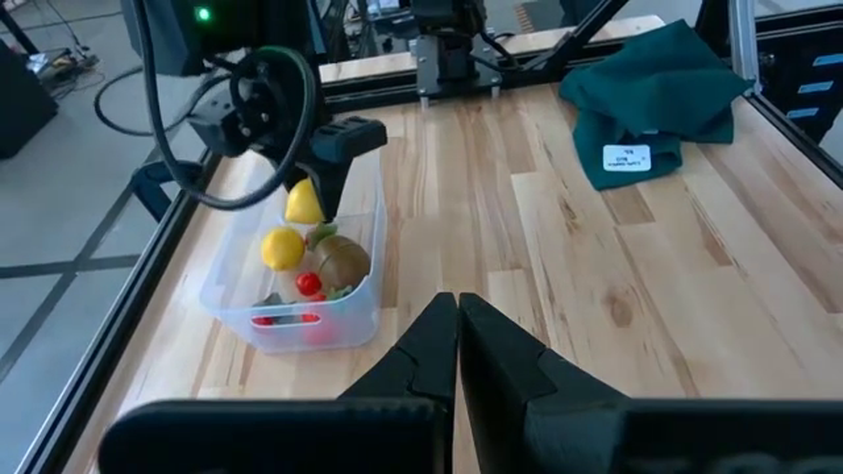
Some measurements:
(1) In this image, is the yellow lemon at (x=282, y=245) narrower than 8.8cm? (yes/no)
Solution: yes
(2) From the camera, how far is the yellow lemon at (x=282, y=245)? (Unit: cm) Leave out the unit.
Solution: 42.3
